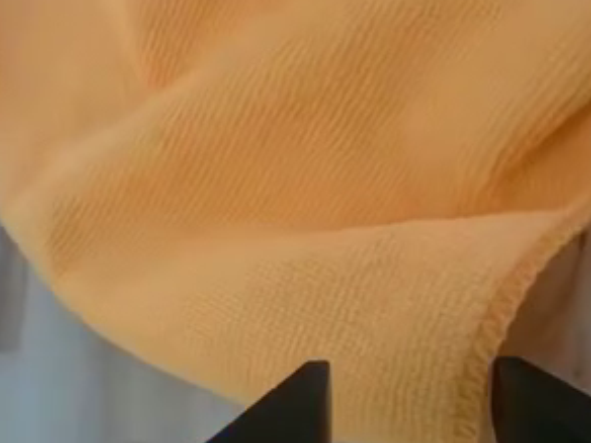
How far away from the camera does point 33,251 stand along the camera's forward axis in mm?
187

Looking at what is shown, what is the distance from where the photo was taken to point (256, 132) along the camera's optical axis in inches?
6.57

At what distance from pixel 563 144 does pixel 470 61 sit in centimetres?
2.8

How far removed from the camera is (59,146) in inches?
7.85

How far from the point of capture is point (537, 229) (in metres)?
0.12

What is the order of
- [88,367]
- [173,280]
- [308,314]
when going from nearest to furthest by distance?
[308,314]
[173,280]
[88,367]

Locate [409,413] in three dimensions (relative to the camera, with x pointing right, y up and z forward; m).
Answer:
(0.022, -0.036, 0.120)

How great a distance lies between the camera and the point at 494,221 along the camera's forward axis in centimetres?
12.7

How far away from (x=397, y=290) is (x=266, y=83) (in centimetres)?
6.8

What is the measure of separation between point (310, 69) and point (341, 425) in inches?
3.32

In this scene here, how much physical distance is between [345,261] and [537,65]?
5.7 cm

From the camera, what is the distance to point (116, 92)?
200 mm

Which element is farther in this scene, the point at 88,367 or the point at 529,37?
the point at 88,367

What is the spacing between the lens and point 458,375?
4.49 inches

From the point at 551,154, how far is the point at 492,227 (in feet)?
0.09

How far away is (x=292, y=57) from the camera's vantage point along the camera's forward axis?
164 mm

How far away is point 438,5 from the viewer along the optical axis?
0.498 ft

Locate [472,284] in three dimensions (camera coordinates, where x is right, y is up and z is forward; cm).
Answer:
(3.2, -1.1, 11.7)

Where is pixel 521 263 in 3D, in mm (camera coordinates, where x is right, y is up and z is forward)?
(41, -8, 116)

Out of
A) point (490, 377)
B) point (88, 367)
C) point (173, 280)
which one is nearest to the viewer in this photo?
point (490, 377)

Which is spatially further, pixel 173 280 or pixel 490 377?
pixel 173 280

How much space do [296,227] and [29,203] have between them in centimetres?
8.1

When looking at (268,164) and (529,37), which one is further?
(268,164)
